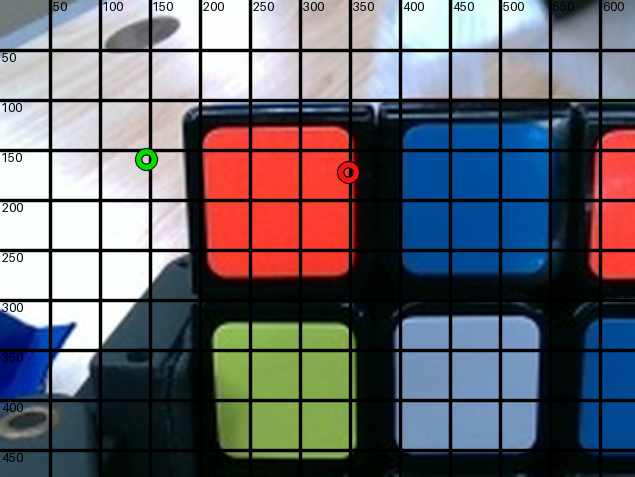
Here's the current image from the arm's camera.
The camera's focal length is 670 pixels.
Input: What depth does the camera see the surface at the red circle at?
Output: roughly 7.4 cm
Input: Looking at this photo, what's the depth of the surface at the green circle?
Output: roughly 32.2 cm
